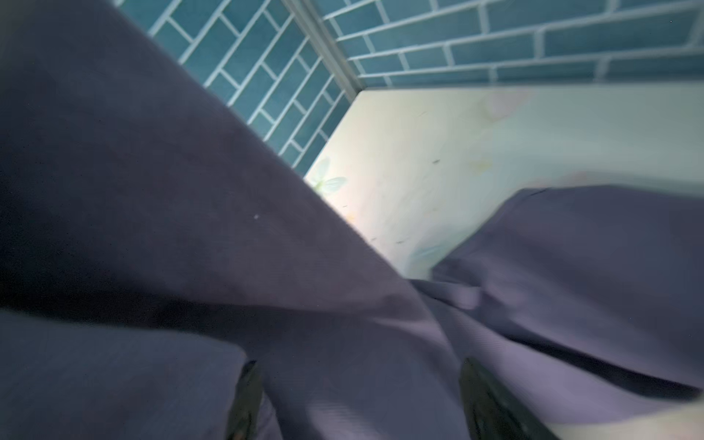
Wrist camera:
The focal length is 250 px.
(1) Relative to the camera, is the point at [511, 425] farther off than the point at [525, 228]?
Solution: no
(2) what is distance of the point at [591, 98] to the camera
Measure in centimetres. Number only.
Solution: 27.1
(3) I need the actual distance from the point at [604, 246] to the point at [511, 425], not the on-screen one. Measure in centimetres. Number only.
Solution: 22.7
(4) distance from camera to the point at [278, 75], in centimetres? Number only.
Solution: 45.7
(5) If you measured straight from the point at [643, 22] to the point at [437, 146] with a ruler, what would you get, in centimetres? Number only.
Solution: 21.5
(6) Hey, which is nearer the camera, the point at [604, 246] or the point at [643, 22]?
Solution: point at [604, 246]
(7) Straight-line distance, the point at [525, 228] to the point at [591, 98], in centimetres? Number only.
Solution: 16.1
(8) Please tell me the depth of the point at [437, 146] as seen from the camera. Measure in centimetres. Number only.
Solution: 36.1
